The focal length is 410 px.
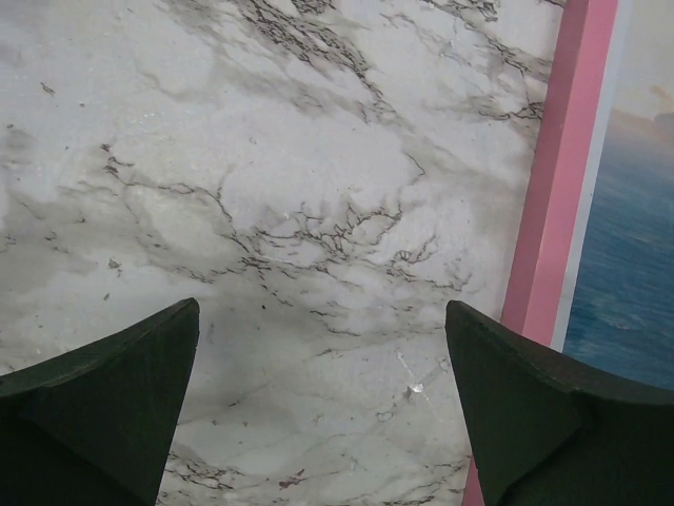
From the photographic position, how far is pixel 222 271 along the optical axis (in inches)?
7.90

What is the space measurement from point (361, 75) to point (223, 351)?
0.521ft

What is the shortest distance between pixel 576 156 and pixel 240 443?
0.239 m

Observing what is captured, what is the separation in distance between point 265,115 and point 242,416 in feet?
0.493

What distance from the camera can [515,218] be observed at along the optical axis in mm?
245

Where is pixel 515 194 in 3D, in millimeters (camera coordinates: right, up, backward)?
(104, 38, -245)

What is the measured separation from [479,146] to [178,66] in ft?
0.542

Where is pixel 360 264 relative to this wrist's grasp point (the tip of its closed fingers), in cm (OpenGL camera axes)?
(1.7, 1.6, -7.0)

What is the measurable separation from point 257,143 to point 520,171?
15.5cm

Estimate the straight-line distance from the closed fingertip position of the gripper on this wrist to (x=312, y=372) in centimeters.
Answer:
7.6

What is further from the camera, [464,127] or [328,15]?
[464,127]

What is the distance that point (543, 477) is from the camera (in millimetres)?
79

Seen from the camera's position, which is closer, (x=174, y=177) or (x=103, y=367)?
(x=103, y=367)

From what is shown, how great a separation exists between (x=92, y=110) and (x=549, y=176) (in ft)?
0.777

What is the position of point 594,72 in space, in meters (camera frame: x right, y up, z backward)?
(0.147, 0.107, -0.235)

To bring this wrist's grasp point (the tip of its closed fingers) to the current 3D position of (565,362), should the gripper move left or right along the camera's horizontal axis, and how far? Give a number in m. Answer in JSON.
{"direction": "right", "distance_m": 0.056}

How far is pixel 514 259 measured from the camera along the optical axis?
244mm

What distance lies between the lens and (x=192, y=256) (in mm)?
197

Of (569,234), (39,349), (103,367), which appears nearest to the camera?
(103,367)

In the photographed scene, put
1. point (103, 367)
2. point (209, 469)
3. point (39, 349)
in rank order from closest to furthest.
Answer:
point (103, 367) → point (39, 349) → point (209, 469)

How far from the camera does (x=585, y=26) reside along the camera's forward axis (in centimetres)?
23.5

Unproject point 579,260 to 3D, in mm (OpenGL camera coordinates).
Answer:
(143, -2, -245)

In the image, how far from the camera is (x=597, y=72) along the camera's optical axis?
0.773 ft

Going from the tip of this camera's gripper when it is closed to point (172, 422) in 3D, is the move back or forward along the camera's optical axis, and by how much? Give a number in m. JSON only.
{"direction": "back", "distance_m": 0.024}

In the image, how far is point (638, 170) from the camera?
0.838 ft

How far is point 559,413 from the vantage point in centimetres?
7.3

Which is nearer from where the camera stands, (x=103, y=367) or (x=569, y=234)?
(x=103, y=367)
